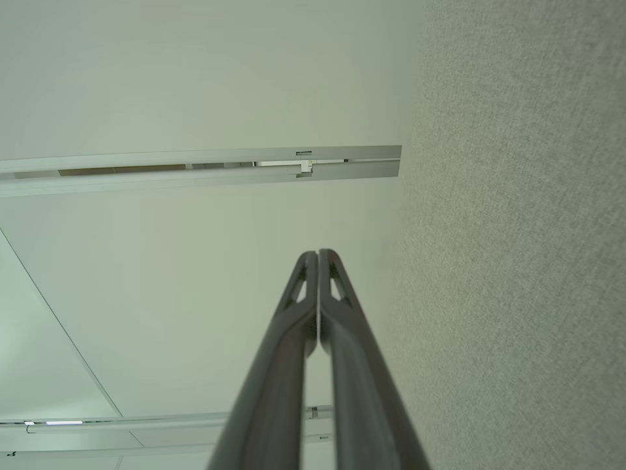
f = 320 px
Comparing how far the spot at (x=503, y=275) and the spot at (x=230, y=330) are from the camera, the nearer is the spot at (x=503, y=275).
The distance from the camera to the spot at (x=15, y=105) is 24.9 inches.
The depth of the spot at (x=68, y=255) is 32.1 inches.
